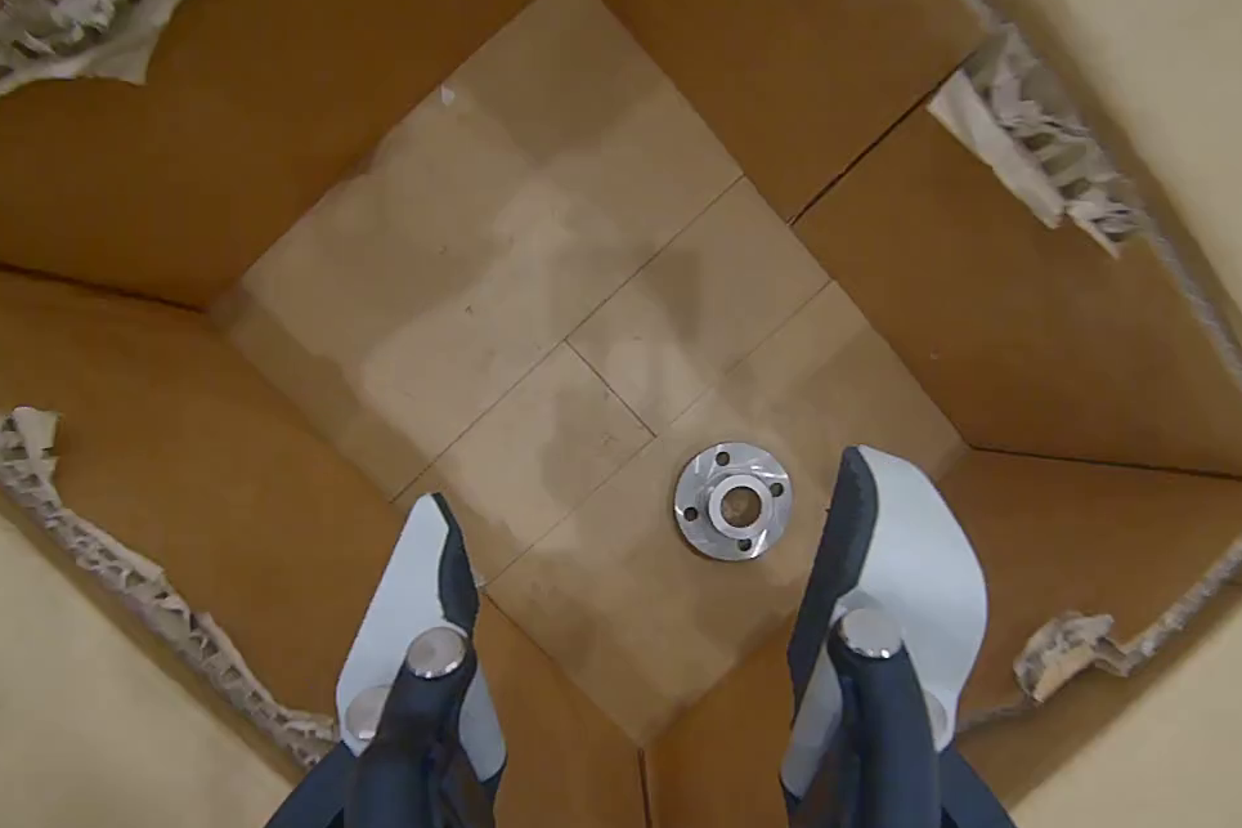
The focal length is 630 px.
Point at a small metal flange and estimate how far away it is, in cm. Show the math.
Location: (731, 502)
Edge pixels: (732, 442), (732, 560)
Span in pixels = 560 − 442 = 118 px
Physical span ≈ 5.7 cm
Distance from the camera = focal length × physical span / span in pixels = 630 × 5.7 / 118 = 30.4 cm
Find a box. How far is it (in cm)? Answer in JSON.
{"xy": [102, 256], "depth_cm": 19.5}
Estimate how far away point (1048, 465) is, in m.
0.249
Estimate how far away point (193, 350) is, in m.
0.239
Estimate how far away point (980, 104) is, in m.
0.149
